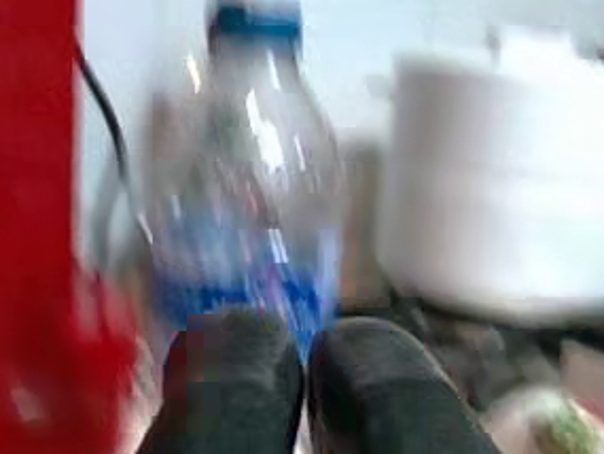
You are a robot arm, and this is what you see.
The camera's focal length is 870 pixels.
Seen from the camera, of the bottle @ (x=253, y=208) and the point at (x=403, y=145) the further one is the point at (x=403, y=145).
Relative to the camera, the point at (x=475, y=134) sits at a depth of 56.0 cm.
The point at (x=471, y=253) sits 57.4 cm from the camera.
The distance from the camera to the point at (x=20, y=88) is 35.7 cm.
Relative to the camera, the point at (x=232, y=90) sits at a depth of 26.1 cm.
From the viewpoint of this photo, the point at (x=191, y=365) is 8.6 cm away.
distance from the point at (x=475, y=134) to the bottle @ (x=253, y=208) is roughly 32.4 cm
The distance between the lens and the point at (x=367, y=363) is 8.6 cm.
